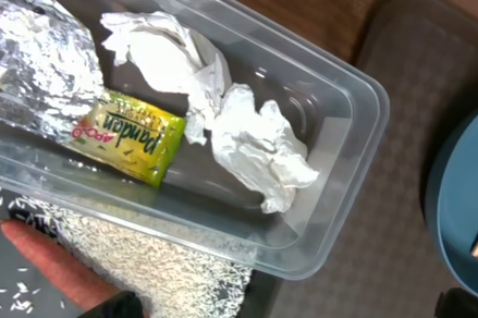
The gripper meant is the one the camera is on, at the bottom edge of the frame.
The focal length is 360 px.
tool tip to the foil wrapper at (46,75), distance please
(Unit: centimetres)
approx. 24.2 centimetres
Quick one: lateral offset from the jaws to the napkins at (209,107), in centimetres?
5.5 centimetres to the left
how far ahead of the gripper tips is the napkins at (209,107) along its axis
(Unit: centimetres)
approx. 17.6 centimetres
